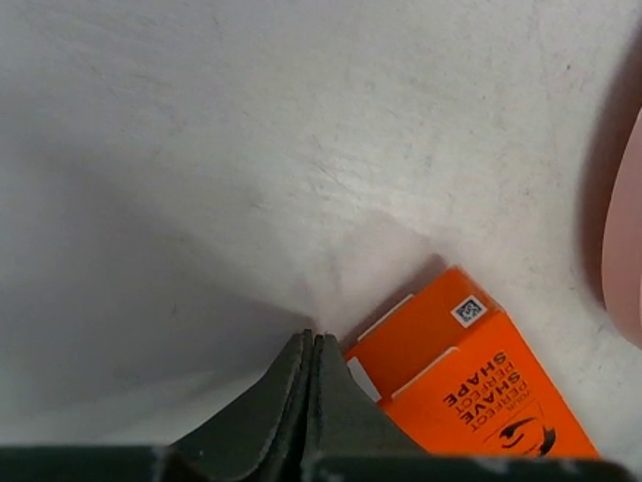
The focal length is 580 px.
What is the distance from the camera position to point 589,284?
0.664 feet

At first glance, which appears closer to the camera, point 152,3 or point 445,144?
point 152,3

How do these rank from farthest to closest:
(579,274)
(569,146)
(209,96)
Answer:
(579,274), (569,146), (209,96)

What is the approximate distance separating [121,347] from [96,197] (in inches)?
1.42

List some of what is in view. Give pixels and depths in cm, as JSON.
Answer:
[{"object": "orange razor pack", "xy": [481, 372], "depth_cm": 14.3}]

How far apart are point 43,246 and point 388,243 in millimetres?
81

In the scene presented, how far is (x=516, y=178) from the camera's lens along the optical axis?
16.1cm

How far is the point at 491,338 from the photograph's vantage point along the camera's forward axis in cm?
14.1

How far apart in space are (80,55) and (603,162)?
0.482 feet

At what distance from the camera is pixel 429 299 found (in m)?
0.152

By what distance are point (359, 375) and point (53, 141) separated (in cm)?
8.8

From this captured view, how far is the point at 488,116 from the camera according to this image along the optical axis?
0.480ft

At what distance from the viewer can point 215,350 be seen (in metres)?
0.141

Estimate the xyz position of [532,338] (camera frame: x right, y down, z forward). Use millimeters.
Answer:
(76, 35, 202)

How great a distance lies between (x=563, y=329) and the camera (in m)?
0.208

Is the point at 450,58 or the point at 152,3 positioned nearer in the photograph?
the point at 152,3

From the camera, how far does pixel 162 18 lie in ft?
0.339

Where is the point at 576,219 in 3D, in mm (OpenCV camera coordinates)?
(81, -7, 181)
